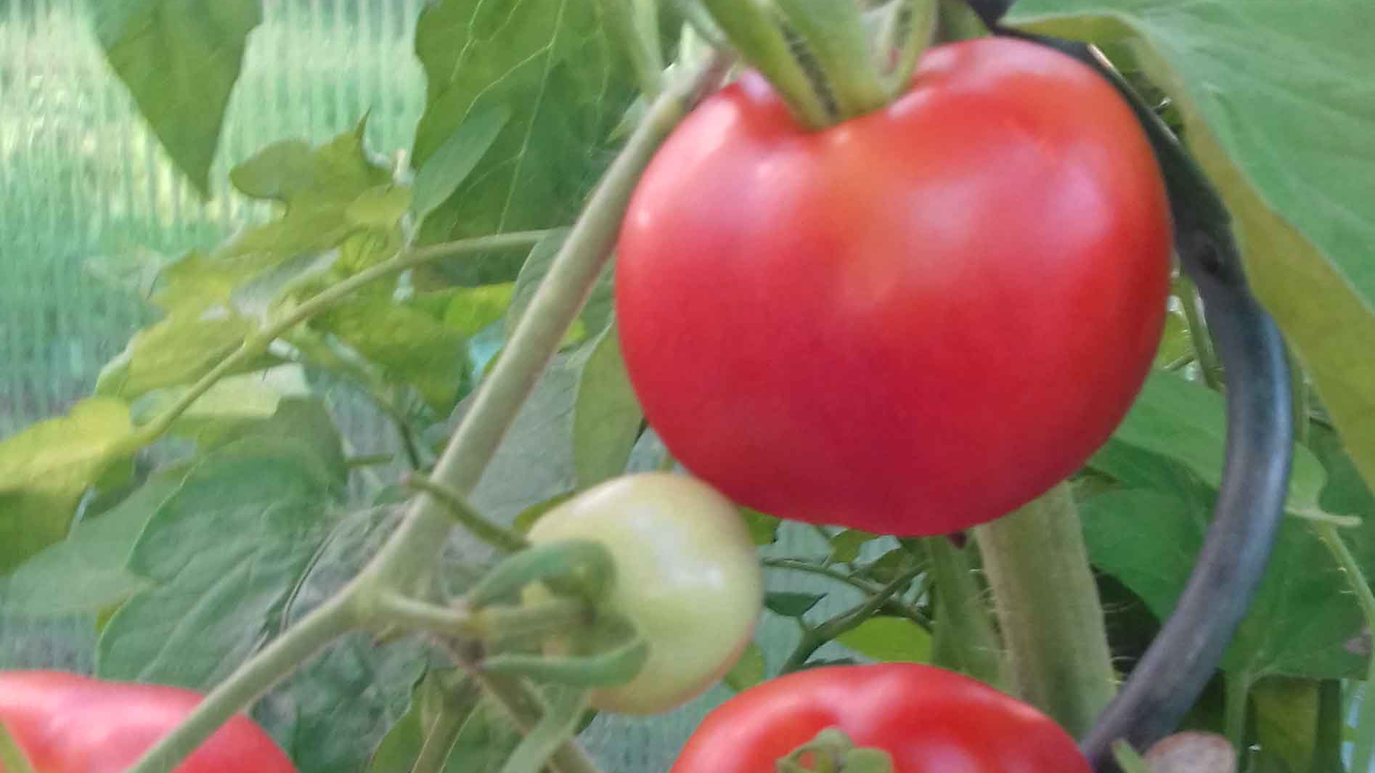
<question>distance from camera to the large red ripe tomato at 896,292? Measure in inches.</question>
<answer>About 12.5 inches.</answer>
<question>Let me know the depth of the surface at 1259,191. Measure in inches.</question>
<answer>About 11.7 inches.</answer>
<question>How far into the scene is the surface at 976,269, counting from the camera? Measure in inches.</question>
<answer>About 12.5 inches.</answer>
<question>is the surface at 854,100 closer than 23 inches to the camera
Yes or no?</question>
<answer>Yes.</answer>
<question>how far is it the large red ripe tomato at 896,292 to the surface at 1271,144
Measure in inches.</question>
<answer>About 2.0 inches.</answer>
